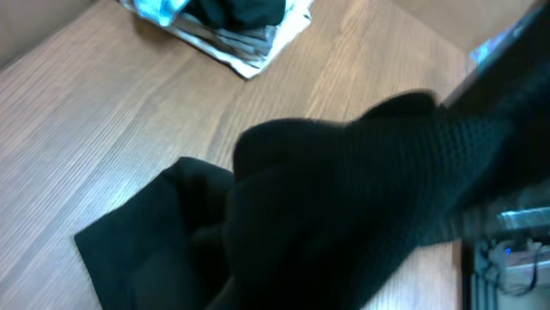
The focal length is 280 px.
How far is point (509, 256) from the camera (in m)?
0.464
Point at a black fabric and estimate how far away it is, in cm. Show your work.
Location: (228, 14)
Edges: (192, 15), (284, 15)
Span in pixels = 284 - 192 = 92 px
Actual span ≈ 13.6 cm
Depth = focal length · actual span / span in pixels = 280 · 13.6 / 92 = 41.4 cm
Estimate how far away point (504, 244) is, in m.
0.459
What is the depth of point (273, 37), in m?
0.457
